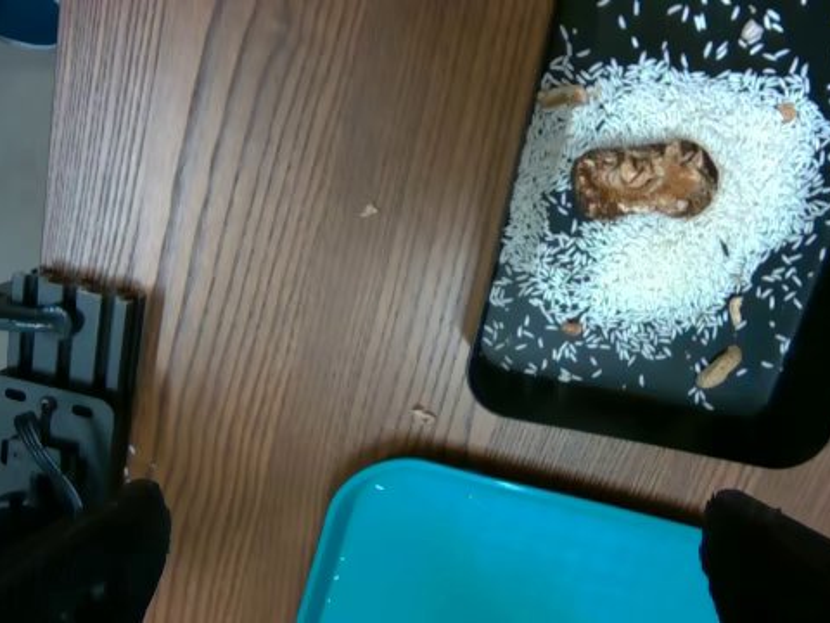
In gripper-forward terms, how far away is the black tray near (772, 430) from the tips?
Still 17.7 cm.

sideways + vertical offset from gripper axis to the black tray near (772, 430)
Move 18.4 cm to the right and 12.0 cm down.

